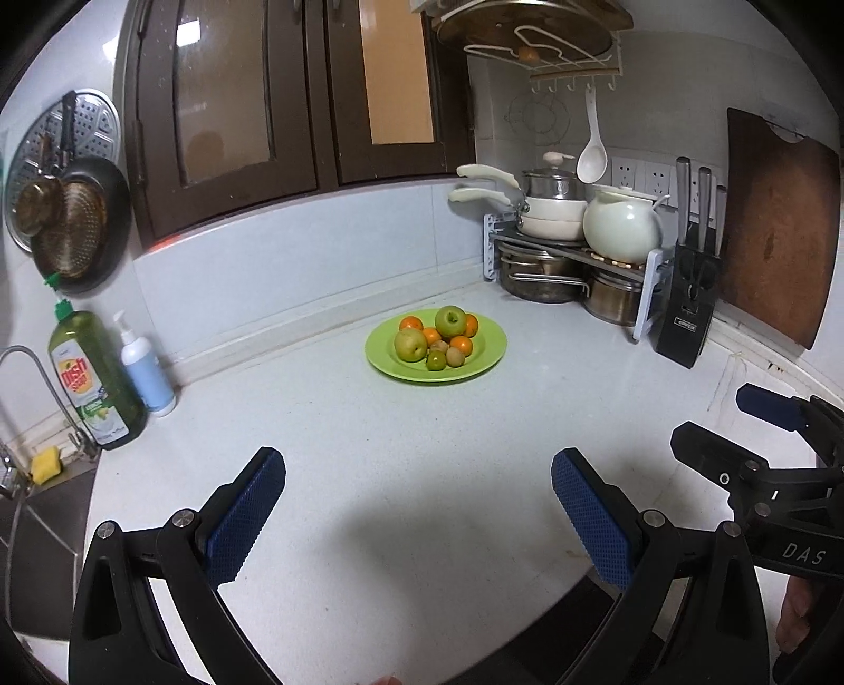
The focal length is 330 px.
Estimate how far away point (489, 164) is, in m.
0.67
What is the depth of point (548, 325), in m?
0.56
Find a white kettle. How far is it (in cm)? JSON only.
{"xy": [623, 227], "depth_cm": 42.3}
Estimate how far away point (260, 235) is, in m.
0.48
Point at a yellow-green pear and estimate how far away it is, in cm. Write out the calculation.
Pixel: (410, 345)
Opposite edges: (411, 326), (411, 362)
Apparent size = 362 - 326 = 36 px
True size ≈ 5.2 cm
Depth = focal length × true size / apparent size = 330 × 5.2 / 36 = 47.7 cm
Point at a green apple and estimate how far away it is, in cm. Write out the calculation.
Pixel: (450, 320)
Opposite edges: (450, 305), (450, 338)
Apparent size = 338 - 305 = 33 px
True size ≈ 4.9 cm
Depth = focal length × true size / apparent size = 330 × 4.9 / 33 = 49.0 cm
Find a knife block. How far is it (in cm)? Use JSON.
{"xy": [689, 316], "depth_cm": 39.1}
